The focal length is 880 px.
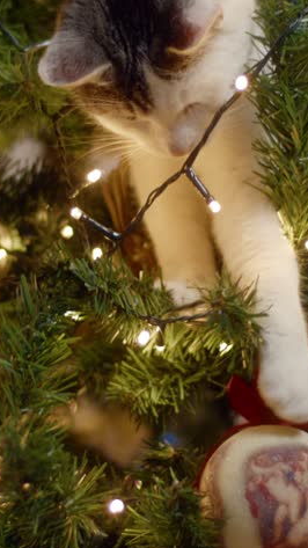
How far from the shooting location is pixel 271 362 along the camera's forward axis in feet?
1.80

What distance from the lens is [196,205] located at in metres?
0.67

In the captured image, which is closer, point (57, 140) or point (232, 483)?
point (232, 483)

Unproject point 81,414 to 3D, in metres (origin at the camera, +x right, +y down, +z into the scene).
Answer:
(-0.06, 0.12, 0.78)

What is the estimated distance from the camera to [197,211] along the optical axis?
674mm

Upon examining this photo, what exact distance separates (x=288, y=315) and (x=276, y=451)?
88mm

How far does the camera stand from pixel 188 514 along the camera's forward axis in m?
0.51

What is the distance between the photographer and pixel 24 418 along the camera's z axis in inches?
20.3

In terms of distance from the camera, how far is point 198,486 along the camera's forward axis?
57 cm

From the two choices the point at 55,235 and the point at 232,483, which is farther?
the point at 55,235

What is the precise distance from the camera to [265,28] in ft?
1.83

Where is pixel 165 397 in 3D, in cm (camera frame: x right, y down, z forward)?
(1, 9, 65)

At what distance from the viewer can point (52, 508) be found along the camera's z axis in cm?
50

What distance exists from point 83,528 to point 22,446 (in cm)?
11

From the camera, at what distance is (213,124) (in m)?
0.56

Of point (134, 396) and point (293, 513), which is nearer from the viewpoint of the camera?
point (293, 513)

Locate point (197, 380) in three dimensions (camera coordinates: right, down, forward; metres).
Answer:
(0.03, 0.08, 0.66)

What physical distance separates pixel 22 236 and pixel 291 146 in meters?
0.29

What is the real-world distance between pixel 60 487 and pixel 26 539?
5cm

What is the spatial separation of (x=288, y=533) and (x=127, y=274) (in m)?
0.19

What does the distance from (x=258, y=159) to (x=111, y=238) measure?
113 mm
